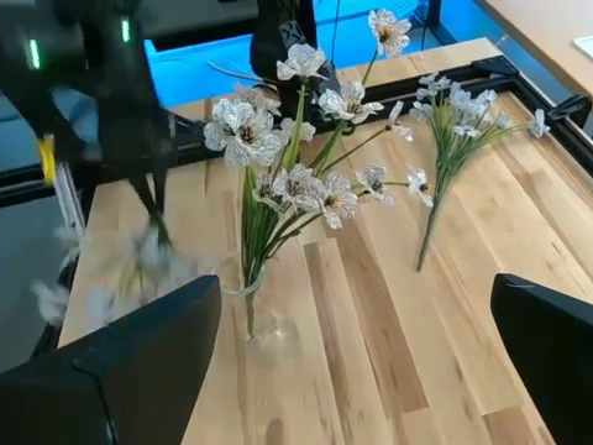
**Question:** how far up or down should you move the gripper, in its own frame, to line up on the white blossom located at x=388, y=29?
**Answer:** Up: 8.0 cm.

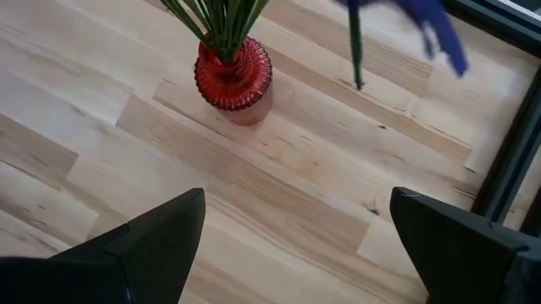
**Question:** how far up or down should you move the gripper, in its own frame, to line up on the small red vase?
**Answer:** Up: 3.2 cm.

